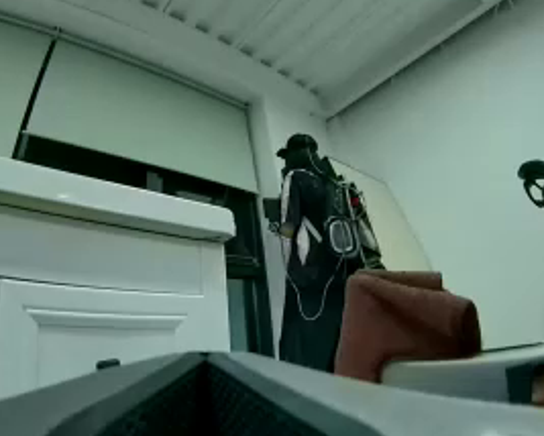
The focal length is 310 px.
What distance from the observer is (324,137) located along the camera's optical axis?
307.6cm

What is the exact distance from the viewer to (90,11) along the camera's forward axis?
161.1 centimetres

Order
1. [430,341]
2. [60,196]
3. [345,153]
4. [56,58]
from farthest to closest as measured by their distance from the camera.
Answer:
1. [345,153]
2. [56,58]
3. [60,196]
4. [430,341]

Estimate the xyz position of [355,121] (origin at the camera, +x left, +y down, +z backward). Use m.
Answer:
(-0.855, -0.949, -3.026)

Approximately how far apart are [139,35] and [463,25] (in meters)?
2.631

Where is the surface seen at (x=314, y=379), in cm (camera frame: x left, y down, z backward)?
(-1.5, 5.0, -9.3)

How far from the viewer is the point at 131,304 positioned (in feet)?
1.254

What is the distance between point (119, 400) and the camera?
0.223 feet

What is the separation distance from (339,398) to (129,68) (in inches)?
99.19

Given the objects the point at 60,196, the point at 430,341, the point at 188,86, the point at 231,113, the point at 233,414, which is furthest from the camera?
the point at 231,113

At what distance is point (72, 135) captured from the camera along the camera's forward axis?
1.543 meters

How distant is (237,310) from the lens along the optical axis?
7.529ft

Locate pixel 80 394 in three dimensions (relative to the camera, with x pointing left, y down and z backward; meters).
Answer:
(0.050, 0.050, -0.067)

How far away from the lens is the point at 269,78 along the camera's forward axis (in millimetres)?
2720

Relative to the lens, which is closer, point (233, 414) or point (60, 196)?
point (233, 414)

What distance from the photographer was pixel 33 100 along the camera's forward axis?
1411 mm

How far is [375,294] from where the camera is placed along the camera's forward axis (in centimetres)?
15.7

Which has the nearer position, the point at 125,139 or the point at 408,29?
the point at 125,139

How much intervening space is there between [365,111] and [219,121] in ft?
4.838

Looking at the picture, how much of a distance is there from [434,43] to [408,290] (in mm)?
3050

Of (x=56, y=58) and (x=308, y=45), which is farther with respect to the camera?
(x=308, y=45)

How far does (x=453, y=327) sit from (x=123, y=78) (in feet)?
7.885

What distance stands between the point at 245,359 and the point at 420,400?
5.7 cm
